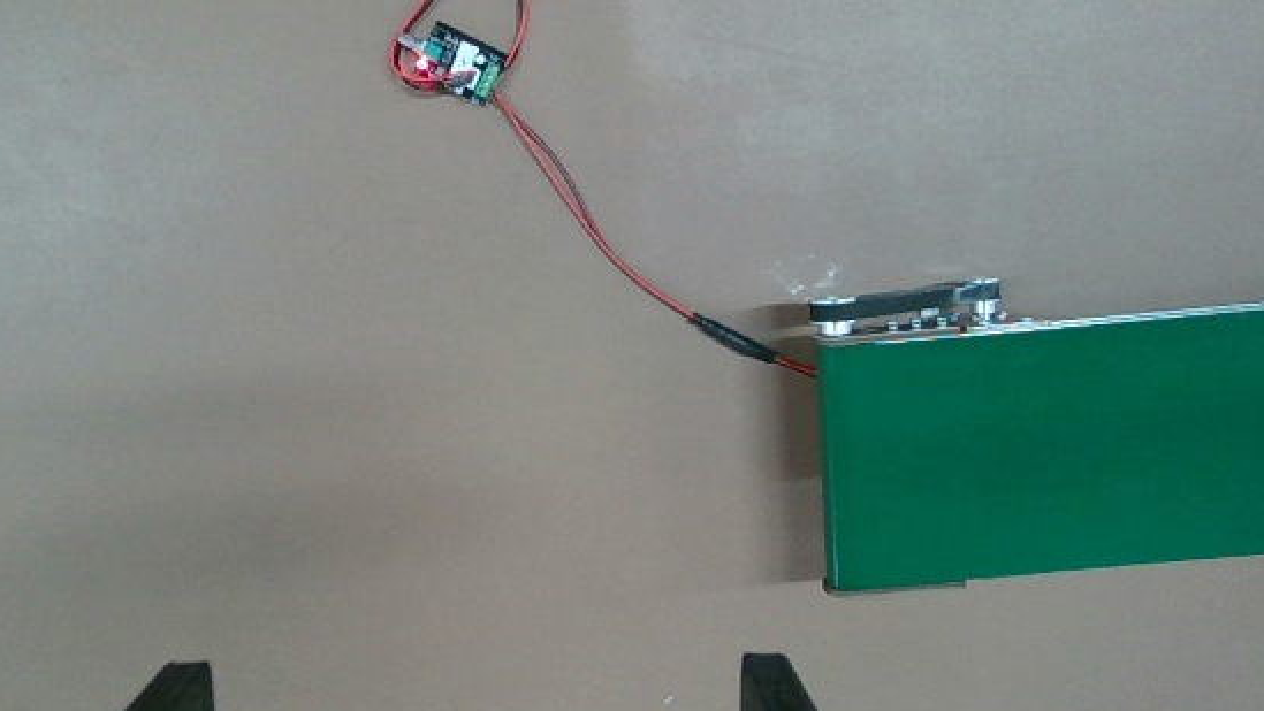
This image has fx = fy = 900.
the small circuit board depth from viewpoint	0.547m
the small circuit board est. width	0.049m
